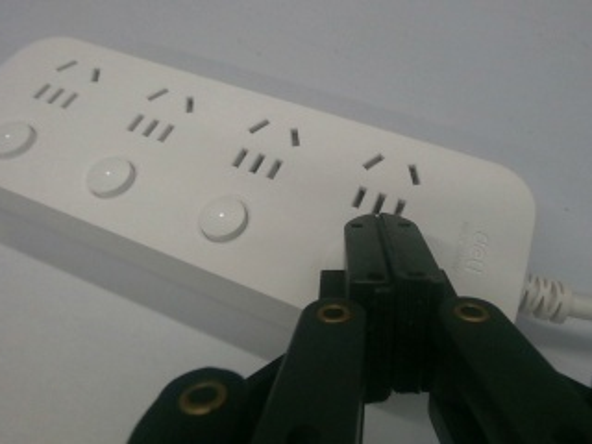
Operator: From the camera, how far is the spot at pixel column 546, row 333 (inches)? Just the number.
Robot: 5.1
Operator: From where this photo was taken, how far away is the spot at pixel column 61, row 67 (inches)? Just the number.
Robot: 6.7
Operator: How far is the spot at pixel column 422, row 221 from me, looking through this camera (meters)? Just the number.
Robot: 0.120
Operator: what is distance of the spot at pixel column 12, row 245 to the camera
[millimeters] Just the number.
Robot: 167
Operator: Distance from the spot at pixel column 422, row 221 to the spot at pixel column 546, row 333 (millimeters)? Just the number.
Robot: 62
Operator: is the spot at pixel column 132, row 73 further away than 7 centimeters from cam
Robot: Yes.
